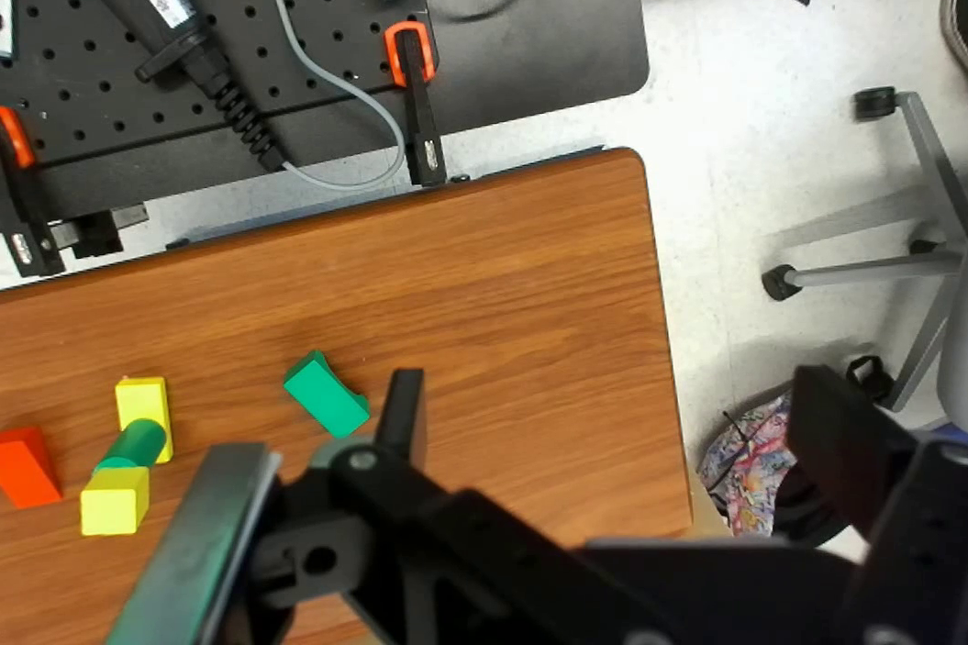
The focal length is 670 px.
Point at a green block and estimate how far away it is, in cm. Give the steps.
Location: (339, 409)
Edge pixels: (296, 364), (358, 426)
Span in pixels = sqrt((358 - 296)**2 + (426 - 364)**2) = 88 px
Physical span ~ 6.2 cm
Depth = focal length * physical span / span in pixels = 670 * 6.2 / 88 = 47.2 cm
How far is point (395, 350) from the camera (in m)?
0.508
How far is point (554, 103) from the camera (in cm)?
49.6
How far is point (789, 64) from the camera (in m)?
1.244
